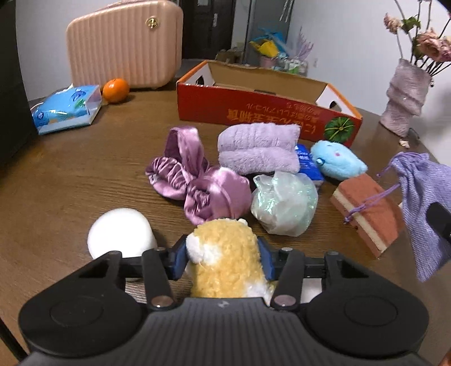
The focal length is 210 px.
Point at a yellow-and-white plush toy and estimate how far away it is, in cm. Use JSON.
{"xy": [224, 266], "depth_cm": 11.2}
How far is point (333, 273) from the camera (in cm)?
7.4
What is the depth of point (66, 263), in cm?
15.6
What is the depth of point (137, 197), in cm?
22.7
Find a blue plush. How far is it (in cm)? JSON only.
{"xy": [335, 160], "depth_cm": 25.5}
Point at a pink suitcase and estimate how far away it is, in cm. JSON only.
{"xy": [132, 41], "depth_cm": 36.9}
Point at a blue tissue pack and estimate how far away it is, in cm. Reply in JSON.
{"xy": [72, 107], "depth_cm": 30.2}
